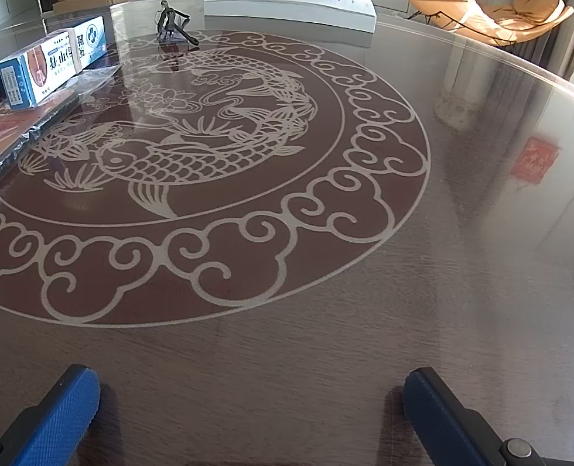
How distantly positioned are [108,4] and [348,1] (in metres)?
2.660

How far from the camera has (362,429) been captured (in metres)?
0.105

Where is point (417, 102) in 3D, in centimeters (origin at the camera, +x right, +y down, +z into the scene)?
(10.5, -10.4, 26.2)

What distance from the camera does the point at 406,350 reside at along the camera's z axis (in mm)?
126

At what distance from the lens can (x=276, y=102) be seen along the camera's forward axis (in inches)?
9.30

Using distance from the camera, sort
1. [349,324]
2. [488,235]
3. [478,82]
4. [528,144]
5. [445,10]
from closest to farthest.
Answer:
[349,324] < [488,235] < [528,144] < [478,82] < [445,10]

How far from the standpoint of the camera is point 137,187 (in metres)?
0.172

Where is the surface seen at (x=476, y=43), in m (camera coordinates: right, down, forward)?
(0.304, -0.303, 0.456)

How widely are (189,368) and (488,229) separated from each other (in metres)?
0.162

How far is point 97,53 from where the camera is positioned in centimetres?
28.1

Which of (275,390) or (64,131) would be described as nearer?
(275,390)

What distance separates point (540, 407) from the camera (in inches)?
4.34

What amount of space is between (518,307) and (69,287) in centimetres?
20.1

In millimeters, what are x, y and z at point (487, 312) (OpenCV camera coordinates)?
(89, 33, 139)

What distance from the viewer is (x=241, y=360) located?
11.9 cm

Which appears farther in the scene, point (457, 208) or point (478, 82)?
point (478, 82)

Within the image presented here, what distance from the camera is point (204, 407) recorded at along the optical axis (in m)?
0.106

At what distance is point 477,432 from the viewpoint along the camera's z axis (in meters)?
0.070

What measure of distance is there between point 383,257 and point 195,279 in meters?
0.080

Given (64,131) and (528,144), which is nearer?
(64,131)

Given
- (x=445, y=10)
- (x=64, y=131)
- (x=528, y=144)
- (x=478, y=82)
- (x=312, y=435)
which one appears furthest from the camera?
(x=445, y=10)

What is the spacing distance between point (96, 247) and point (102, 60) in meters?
0.247

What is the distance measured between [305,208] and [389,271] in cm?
4.9
